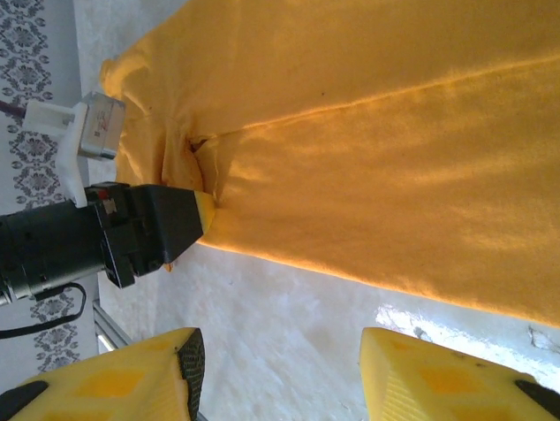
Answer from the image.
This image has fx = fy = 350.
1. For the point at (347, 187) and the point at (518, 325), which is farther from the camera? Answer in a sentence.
Out of the point at (347, 187) and the point at (518, 325), the one further from the camera is the point at (347, 187).
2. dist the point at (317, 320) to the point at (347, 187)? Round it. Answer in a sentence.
A straight line from the point at (317, 320) to the point at (347, 187) would be 4 in long.
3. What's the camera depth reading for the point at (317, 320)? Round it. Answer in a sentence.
The distance from the camera to the point at (317, 320) is 9 in.
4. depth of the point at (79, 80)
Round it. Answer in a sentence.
The distance between the lens and the point at (79, 80) is 25 in.
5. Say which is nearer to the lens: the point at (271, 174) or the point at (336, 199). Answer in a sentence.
Of the point at (271, 174) and the point at (336, 199), the camera is closer to the point at (336, 199).
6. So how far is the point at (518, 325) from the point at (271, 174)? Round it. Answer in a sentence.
The point at (518, 325) and the point at (271, 174) sit about 7 in from each other.
